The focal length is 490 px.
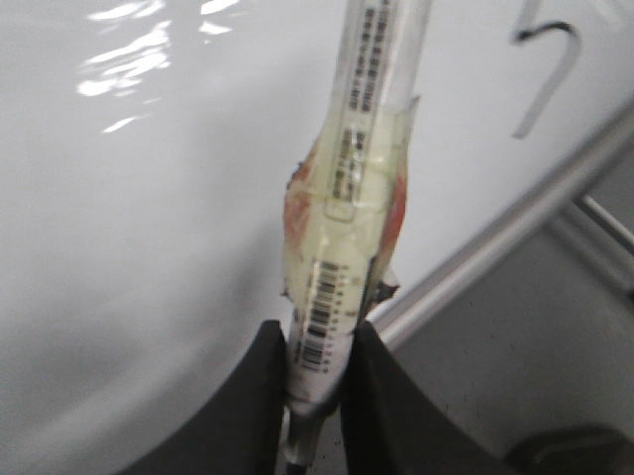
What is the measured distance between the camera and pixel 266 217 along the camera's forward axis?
0.585ft

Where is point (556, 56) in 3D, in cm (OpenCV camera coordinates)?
(10.8, -7.3, 22.4)

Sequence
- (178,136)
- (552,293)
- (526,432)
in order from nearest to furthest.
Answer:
(178,136)
(526,432)
(552,293)

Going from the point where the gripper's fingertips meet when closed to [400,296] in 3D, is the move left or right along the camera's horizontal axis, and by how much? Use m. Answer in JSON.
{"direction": "right", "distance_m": 0.038}

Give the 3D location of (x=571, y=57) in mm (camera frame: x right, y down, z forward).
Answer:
(118, -74, 229)

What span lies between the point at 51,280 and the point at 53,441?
0.058 m

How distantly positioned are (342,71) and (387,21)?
0.038 ft

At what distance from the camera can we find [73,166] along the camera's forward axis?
0.144m

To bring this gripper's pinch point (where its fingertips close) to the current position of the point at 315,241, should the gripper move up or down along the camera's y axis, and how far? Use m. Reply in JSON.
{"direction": "up", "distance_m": 0.028}

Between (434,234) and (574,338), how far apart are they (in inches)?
39.24

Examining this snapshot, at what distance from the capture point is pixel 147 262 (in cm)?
16.2

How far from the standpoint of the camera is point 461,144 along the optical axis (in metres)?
0.211

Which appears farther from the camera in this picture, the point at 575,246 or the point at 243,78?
the point at 575,246

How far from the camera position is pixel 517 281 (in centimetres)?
110.4

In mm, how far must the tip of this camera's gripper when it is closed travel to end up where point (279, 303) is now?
77

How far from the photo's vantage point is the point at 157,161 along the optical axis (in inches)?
6.08

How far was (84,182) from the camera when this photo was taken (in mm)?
146

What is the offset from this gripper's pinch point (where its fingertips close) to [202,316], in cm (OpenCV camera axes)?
(-4.1, 0.3, 6.2)

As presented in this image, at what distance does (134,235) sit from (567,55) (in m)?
0.204

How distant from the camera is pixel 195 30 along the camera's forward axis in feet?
0.488

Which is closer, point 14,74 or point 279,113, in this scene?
point 14,74

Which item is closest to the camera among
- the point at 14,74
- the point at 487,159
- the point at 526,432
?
the point at 14,74

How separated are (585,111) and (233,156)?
0.610 ft

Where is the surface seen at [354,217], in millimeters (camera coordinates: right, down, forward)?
(7, 0, 91)

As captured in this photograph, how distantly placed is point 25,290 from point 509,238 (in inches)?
7.87

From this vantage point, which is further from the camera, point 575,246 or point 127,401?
point 575,246

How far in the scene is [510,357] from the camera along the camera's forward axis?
1038mm
